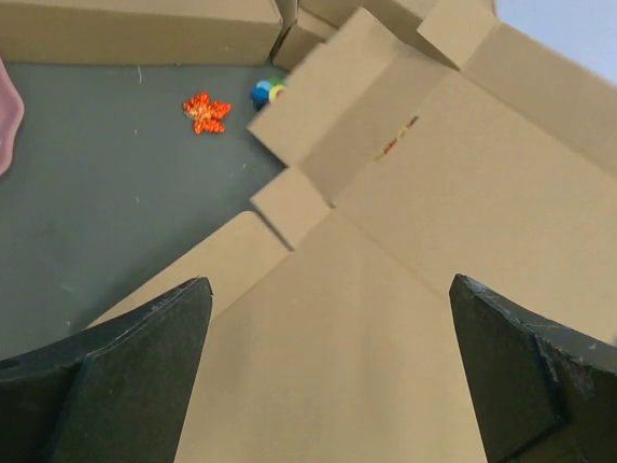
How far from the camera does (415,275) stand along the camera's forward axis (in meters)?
0.382

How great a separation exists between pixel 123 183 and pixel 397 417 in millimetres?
307

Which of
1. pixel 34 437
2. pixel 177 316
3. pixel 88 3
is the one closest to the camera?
pixel 34 437

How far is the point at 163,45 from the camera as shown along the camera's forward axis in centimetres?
40.5

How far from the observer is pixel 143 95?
407 mm

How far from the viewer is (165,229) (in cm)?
37.2

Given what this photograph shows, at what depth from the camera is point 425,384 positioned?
35.3 centimetres

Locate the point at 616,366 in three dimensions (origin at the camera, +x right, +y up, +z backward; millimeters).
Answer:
(53, -23, -70)

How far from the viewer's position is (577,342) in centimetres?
8.5

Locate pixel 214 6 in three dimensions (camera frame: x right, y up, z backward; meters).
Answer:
(-0.089, 0.215, -0.405)

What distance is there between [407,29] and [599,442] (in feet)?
1.614

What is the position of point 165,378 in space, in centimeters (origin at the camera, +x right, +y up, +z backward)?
(-3.8, -3.9, -11.2)

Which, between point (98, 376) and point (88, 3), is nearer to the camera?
point (98, 376)

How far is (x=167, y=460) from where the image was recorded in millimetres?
114

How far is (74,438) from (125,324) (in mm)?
31

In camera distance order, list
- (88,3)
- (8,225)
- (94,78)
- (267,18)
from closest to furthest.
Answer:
1. (8,225)
2. (88,3)
3. (94,78)
4. (267,18)

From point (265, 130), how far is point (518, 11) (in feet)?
1.623

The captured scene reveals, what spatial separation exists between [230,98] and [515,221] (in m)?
0.314

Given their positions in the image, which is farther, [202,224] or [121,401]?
[202,224]

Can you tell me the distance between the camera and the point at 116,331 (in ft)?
0.321

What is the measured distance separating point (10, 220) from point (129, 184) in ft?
0.296

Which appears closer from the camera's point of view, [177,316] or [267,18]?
[177,316]

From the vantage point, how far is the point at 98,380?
0.266 ft
